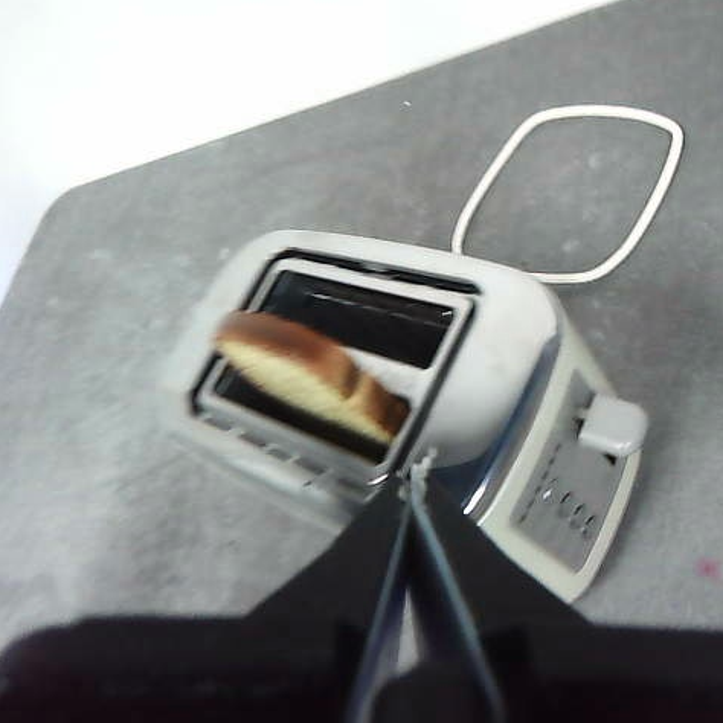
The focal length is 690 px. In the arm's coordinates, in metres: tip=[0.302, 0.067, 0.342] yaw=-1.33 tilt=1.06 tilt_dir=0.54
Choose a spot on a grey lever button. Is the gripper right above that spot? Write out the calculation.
Grey lever button: at (613, 429)
Spot straight below the gripper: (702, 719)
Gap right in the image ≈ 0.005 m (measured in the arm's xy plane; from this camera angle, the point appears left of the landing spot)
Gap up in the image ≈ 0.106 m
Image right, in the arm's axes = (cos(yaw), sin(yaw)) = (cos(-1.33), sin(-1.33)) = (0.238, -0.971)
Image up, in the arm's axes = (-sin(yaw), cos(yaw)) = (0.971, 0.238)
Move = gap right × image right + gap up × image up = 0.005 × (0.238, -0.971) + 0.106 × (0.971, 0.238) = (0.104, 0.020) m
Target = tip + move = (0.302, 0.067) + (0.104, 0.020) = (0.406, 0.087) m
Distance to move = √(0.104² + 0.020²) = 0.106 m
Lined up (within 0.02 m)? 0.106 ≥ 0.02, so no
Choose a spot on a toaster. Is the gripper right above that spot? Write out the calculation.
Toaster: at (519, 424)
Spot straight below the gripper: (702, 719)
Gap right in the image ≈ -0.028 m
Gap up in the image ≈ 0.095 m
Image right, in the arm's axes = (cos(yaw), sin(yaw)) = (cos(-1.33), sin(-1.33)) = (0.238, -0.971)
Image up, in the arm's axes = (-sin(yaw), cos(yaw)) = (0.971, 0.238)
Move = gap right × image right + gap up × image up = -0.028 × (0.238, -0.971) + 0.095 × (0.971, 0.238) = (0.086, 0.050) m
Target = tip + move = (0.302, 0.067) + (0.086, 0.050) = (0.388, 0.117) m
Distance to move = √(0.086² + 0.050²) = 0.099 m
Lined up (within 0.02 m)? 0.099 ≥ 0.02, so no
